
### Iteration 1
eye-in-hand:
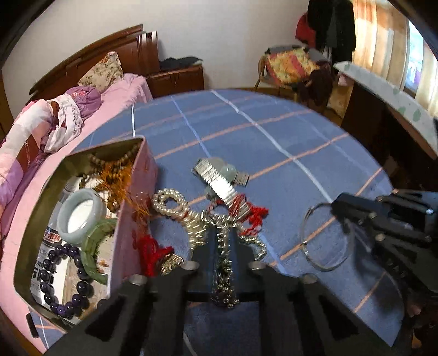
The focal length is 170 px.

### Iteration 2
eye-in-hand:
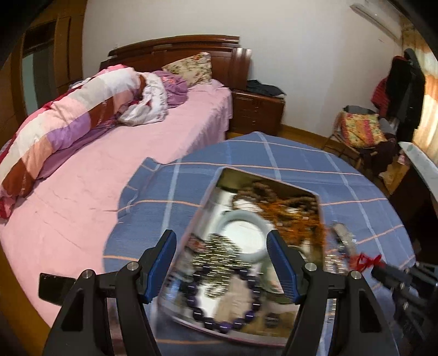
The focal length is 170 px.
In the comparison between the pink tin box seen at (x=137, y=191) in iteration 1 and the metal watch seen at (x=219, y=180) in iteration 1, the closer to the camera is the pink tin box.
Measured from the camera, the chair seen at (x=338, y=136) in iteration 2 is 1092 mm away.
